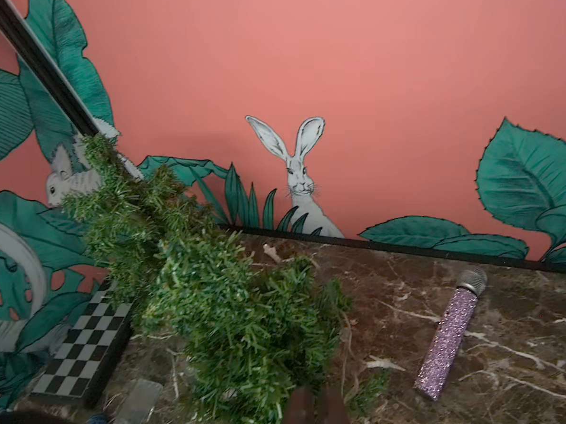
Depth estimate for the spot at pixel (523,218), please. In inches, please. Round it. 22 in.
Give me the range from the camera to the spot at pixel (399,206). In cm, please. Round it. 65 cm.
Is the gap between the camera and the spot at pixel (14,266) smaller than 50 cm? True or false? False.
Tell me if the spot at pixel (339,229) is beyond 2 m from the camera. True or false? False.
